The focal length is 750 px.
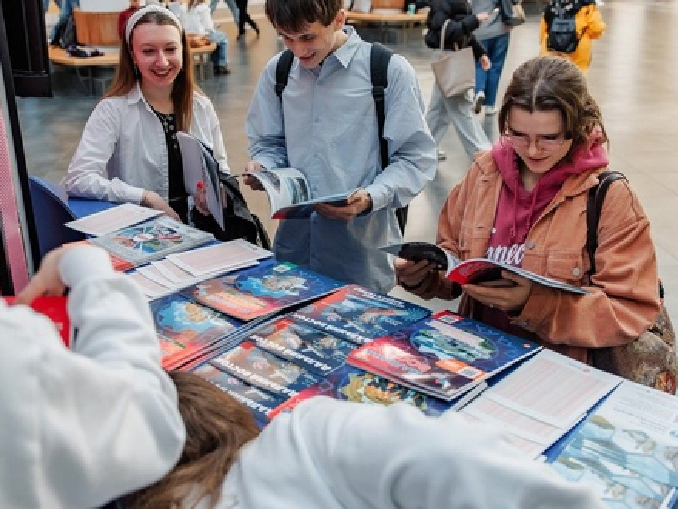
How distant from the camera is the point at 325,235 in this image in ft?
8.25

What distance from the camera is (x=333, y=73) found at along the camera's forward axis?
235cm

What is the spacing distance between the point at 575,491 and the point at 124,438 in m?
0.49

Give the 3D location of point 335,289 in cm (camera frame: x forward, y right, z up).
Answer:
(203, -1, -9)

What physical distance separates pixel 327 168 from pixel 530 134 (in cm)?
76

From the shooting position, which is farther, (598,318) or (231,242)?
(231,242)

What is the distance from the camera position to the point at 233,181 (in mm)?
2431

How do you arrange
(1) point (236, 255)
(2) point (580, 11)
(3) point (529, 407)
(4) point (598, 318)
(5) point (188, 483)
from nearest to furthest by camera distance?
1. (5) point (188, 483)
2. (3) point (529, 407)
3. (4) point (598, 318)
4. (1) point (236, 255)
5. (2) point (580, 11)

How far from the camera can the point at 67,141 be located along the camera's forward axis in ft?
21.4

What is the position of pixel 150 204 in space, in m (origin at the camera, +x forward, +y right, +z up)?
(2.65, -0.67, 0.18)

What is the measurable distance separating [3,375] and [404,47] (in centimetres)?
1202

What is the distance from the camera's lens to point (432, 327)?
1.80 m

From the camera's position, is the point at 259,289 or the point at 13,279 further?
the point at 13,279

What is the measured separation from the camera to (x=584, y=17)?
6.18m

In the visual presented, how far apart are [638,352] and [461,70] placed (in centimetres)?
386

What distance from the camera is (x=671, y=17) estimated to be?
1527 cm

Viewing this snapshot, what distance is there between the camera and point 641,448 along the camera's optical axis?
1399 millimetres

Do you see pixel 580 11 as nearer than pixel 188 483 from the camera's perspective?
No

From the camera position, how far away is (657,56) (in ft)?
35.1

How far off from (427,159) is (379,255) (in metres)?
0.36

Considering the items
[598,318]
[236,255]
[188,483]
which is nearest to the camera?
[188,483]

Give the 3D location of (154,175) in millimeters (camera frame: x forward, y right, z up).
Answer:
(2793, -692, 299)

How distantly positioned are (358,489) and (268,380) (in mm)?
724
